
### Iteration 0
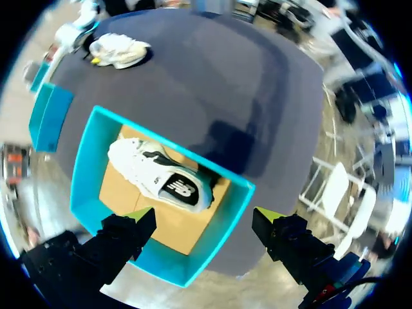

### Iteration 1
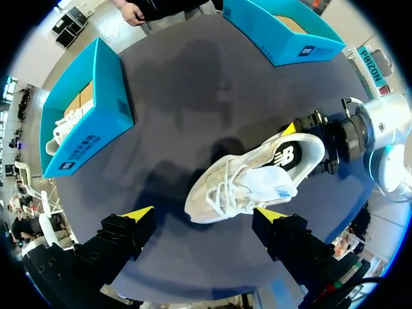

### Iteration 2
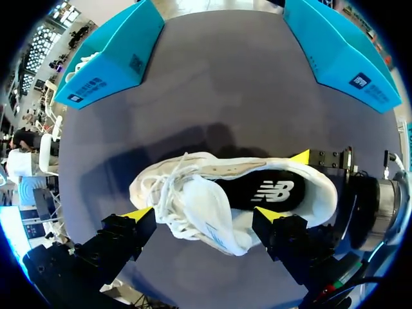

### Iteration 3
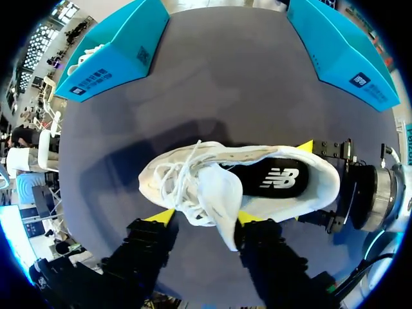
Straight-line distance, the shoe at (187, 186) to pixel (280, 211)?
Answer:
11 centimeters
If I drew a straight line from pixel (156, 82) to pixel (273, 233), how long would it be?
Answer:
33 centimeters
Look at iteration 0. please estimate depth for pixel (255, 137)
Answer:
36 centimeters
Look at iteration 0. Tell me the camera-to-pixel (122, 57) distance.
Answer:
30 centimeters
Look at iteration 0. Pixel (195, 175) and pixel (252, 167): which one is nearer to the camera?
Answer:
pixel (195, 175)
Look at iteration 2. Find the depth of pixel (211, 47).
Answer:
24 centimeters
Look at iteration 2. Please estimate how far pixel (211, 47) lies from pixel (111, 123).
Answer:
31 centimeters
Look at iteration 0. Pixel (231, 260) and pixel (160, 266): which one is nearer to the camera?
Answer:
pixel (160, 266)
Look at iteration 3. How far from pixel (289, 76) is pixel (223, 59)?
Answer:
15 centimeters
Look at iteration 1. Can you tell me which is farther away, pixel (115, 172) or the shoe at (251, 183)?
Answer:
pixel (115, 172)
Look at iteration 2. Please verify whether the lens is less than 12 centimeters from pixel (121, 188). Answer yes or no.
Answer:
no
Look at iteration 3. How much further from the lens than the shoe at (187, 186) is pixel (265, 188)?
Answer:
5 centimeters
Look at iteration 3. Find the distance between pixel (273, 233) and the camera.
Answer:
7 centimeters
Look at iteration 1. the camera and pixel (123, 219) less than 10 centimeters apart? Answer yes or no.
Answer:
yes
